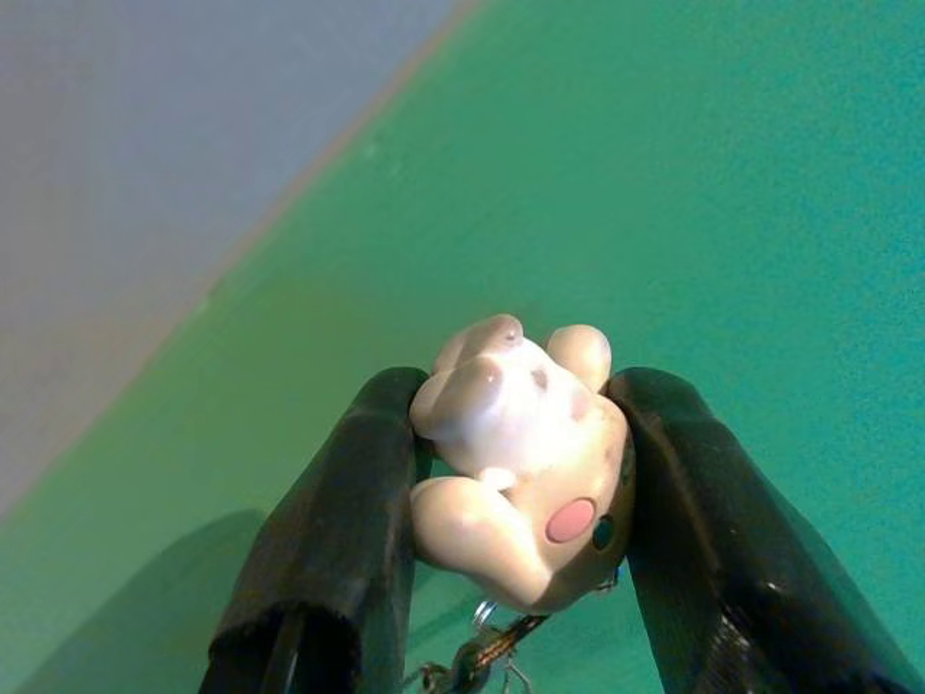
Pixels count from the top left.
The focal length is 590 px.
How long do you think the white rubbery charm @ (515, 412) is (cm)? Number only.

3.8

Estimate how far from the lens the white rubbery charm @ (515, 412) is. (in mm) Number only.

75

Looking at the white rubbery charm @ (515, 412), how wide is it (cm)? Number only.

2.4

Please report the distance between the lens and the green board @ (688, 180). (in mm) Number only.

102

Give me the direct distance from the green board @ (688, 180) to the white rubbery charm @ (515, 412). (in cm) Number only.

5.6

